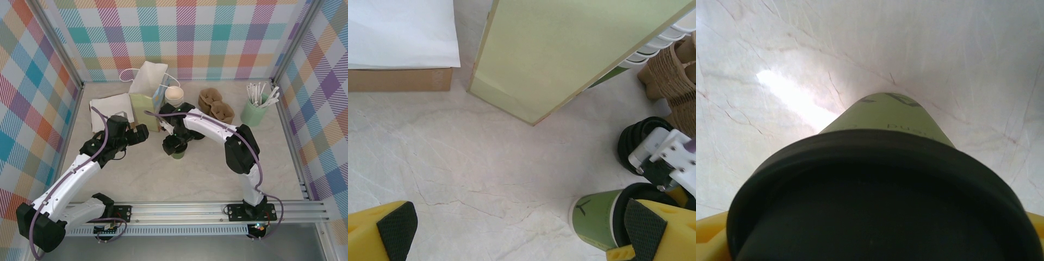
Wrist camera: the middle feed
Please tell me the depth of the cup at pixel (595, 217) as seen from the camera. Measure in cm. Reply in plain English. Looking through the camera, the cup at pixel (595, 217) is about 24.0 centimeters away.
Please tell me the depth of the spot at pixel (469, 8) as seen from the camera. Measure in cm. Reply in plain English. Looking through the camera, the spot at pixel (469, 8) is about 33.8 centimeters away.
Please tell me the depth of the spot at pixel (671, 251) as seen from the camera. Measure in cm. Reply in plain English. Looking through the camera, the spot at pixel (671, 251) is about 6.7 centimeters away.
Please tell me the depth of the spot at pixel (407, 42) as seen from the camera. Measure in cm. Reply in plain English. Looking through the camera, the spot at pixel (407, 42) is about 22.2 centimeters away.
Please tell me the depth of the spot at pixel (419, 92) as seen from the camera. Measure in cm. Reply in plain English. Looking through the camera, the spot at pixel (419, 92) is about 27.6 centimeters away.
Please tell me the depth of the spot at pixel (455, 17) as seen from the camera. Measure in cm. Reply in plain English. Looking through the camera, the spot at pixel (455, 17) is about 32.5 centimeters away.
